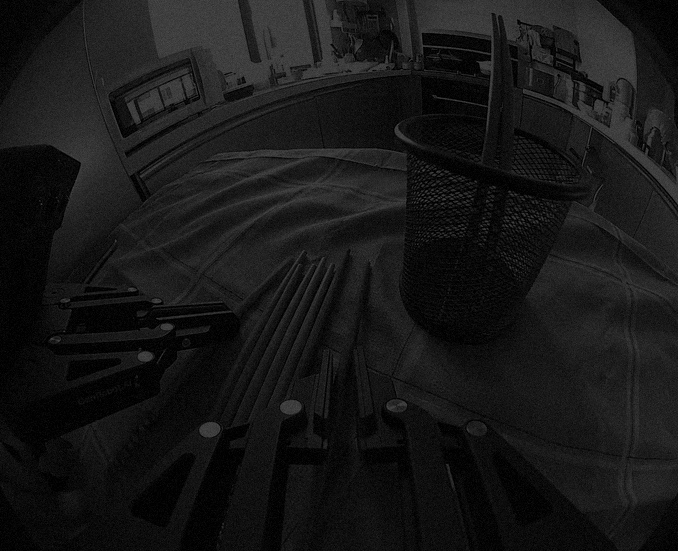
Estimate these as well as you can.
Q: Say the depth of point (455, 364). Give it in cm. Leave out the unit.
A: 12.0
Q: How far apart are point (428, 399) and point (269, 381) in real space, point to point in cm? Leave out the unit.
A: 7.8
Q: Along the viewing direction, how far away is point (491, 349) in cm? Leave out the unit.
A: 12.3
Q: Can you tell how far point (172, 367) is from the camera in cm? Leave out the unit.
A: 13.9
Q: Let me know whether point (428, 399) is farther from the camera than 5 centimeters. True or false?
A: true
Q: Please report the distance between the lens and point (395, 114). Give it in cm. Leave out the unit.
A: 153.9
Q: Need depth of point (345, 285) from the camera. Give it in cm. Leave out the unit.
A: 16.4
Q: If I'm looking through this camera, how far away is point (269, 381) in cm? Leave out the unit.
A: 12.3
